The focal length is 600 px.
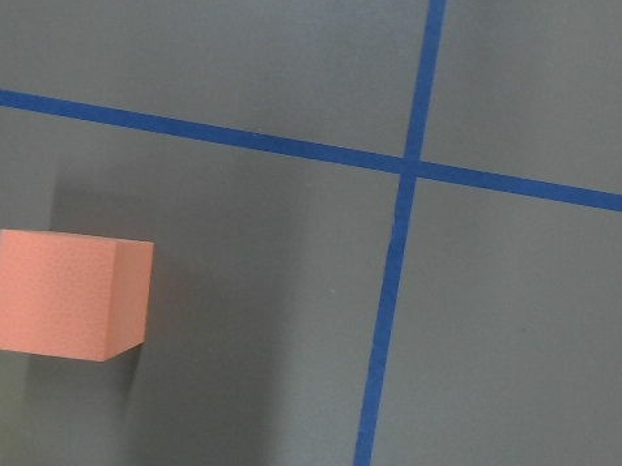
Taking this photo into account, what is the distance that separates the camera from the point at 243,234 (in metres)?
0.365

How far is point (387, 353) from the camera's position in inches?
14.24

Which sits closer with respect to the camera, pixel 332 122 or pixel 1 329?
pixel 1 329

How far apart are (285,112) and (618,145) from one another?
0.659 feet

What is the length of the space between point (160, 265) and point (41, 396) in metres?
0.107

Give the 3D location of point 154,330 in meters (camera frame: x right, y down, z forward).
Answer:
(-0.094, 0.059, 0.366)

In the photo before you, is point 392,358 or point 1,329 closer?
point 1,329

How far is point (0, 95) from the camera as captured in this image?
370 mm

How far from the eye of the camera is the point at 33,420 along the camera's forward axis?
36.8 centimetres

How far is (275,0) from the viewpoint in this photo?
0.365 metres

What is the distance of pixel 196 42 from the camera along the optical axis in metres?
0.367

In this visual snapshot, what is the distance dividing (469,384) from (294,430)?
0.107 m

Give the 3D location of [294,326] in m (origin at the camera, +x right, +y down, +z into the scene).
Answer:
(-0.010, 0.056, 0.364)

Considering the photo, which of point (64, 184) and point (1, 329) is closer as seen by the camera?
point (1, 329)

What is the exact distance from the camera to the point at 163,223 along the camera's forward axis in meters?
0.367

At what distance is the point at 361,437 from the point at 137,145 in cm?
22.2

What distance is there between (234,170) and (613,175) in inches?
8.95

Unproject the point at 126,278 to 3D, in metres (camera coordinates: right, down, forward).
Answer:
(-0.099, 0.024, 0.324)

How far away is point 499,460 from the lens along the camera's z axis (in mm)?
359

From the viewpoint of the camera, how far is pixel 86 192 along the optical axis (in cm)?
36.8

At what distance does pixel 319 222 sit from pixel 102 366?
157 mm
